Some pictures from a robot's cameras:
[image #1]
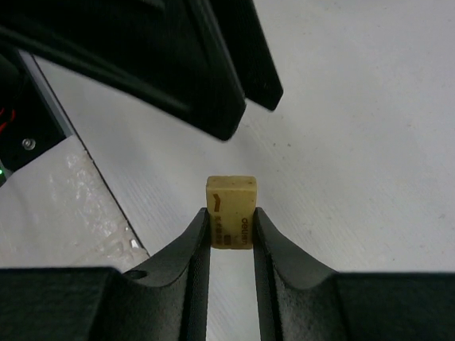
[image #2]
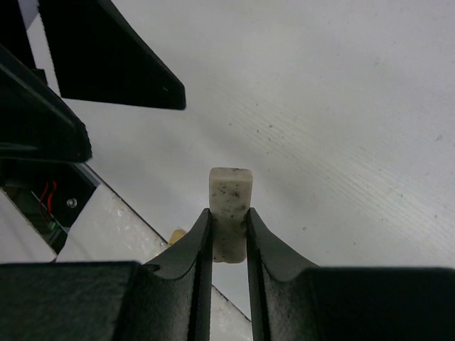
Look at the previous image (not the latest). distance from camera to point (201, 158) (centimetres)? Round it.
~34cm

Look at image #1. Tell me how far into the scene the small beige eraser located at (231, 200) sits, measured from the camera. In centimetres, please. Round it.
~13cm

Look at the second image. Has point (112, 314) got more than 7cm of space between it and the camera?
nope

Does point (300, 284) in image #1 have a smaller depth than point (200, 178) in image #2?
yep

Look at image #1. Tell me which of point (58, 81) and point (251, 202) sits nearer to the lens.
point (251, 202)

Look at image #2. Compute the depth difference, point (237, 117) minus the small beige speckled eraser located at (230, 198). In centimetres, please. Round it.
~21cm

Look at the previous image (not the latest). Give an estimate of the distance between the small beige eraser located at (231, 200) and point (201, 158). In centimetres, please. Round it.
~21cm

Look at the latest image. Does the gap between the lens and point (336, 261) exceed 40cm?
nope

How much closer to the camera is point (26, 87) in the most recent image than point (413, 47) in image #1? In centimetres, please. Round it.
29cm

